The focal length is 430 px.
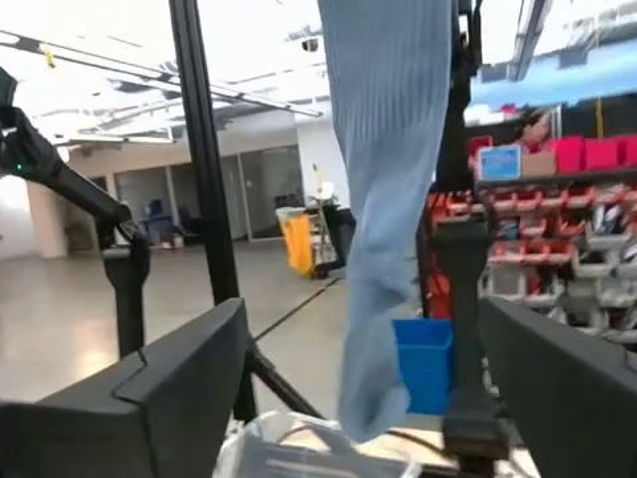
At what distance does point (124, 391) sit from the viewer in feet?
0.20

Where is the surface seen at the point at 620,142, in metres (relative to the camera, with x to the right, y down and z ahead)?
(1.356, -0.432, 1.902)

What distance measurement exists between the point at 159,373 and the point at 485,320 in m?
0.08

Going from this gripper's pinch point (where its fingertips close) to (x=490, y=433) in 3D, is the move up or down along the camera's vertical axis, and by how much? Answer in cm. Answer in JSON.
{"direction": "down", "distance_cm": 23.3}

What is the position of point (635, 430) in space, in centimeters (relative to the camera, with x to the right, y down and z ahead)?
(4.5, 2.7, 5.9)

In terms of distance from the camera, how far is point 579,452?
0.07 m

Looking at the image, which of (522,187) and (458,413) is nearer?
(458,413)

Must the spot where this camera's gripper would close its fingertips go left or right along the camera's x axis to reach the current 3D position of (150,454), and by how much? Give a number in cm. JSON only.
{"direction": "left", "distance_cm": 3.5}

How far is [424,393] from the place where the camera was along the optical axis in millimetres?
2368

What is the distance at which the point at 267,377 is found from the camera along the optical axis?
688mm

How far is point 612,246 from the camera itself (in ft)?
6.33

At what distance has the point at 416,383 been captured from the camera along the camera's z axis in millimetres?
2393

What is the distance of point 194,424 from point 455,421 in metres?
0.58

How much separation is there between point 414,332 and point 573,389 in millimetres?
2676

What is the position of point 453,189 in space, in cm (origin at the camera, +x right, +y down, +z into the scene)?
(16.9, -6.2, 53.7)

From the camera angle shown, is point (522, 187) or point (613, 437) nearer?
point (613, 437)

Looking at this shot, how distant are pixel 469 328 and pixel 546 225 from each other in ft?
5.91

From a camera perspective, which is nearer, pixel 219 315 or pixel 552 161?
pixel 219 315

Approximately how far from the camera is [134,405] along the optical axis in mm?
57

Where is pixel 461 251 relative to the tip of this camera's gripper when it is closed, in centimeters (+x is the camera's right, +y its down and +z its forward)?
(17.8, -0.2, 45.8)

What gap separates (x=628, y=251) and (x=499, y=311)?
2280 mm

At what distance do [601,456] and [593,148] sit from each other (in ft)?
7.47

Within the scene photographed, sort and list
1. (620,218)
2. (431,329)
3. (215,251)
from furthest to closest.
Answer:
(431,329) > (620,218) > (215,251)

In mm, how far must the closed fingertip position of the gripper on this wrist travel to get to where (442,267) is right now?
497

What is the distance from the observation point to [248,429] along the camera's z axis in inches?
24.26

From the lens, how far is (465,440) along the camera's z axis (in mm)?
558

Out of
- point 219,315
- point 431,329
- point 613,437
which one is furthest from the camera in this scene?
point 431,329
